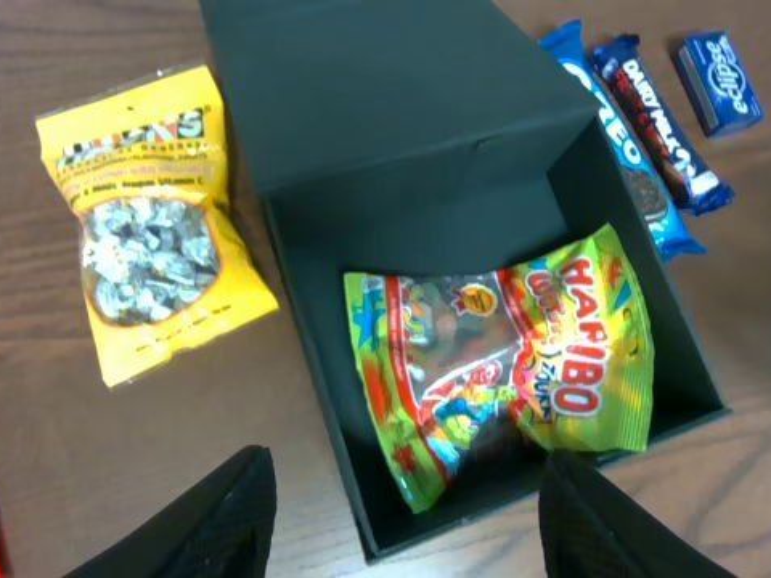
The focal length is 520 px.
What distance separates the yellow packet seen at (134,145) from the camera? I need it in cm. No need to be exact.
about 30 cm
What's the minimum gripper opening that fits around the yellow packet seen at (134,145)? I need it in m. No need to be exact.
about 0.08 m
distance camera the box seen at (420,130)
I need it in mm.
about 276 mm
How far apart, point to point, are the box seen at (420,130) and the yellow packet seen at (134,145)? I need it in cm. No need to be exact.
about 16 cm
